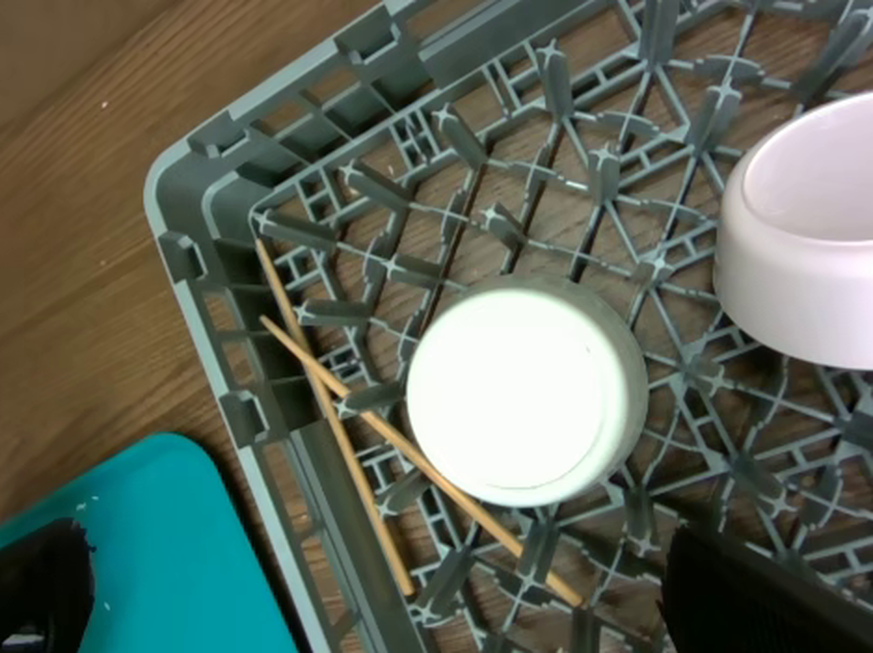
Which way must you shift to be aligned with the grey dish rack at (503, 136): left or right?
=> right
Which way must you shift to be aligned with the white bowl at (847, 239): left or right?
=> right
How far ahead along the tool axis is the white bowl at (847, 239) from the TCP, in centimetres? Leave out the unit.
=> 13.2
After going 10 cm forward, am I still short of the grey dish rack? True or false?
=> True.
In the wrist-mounted camera's picture, how far above or below the tool's aim does the white bowl at (847, 239) appear, in centimetres? Leave out the unit. Positive means up.
=> 1.4
